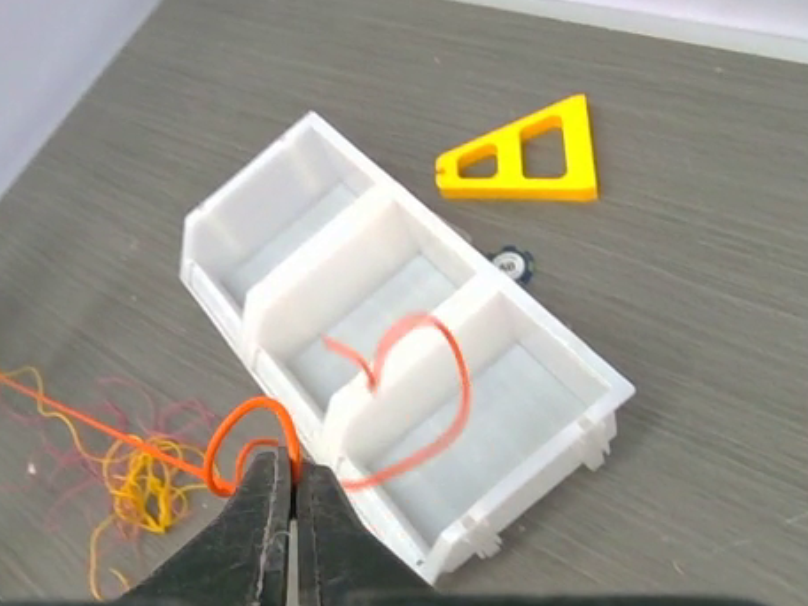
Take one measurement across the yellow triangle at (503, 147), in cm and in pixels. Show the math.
Actual size ~ 11.0 cm
Edges: (454, 147), (592, 147)
Size in pixels = 592 - 454 = 138 px
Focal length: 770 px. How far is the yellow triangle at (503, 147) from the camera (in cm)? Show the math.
Depth = focal length * actual size / size in pixels = 770 * 11.0 / 138 = 61.4 cm
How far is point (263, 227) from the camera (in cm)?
68.3
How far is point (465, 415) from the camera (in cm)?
55.4
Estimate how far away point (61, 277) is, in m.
0.806
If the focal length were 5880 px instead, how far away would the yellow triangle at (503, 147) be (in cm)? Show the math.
Depth = focal length * actual size / size in pixels = 5880 * 11.0 / 138 = 468.7 cm
